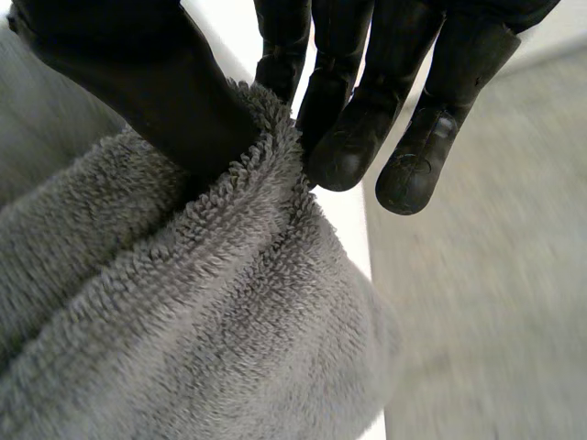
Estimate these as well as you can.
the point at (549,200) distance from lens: 0.643 m
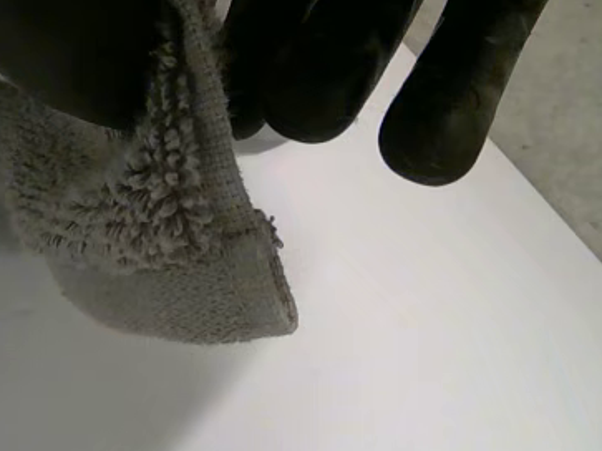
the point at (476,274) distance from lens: 0.421 m
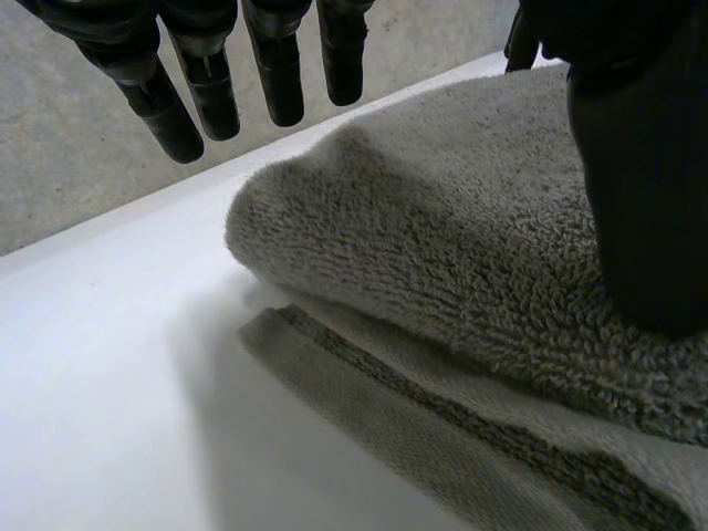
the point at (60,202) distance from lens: 0.569 m
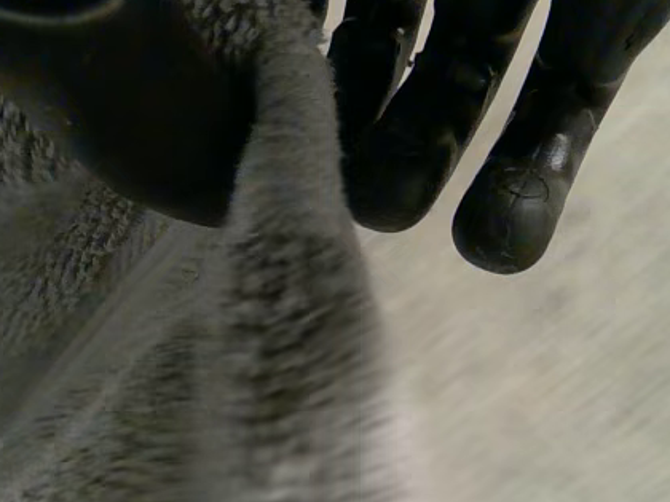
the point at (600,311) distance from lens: 0.617 m
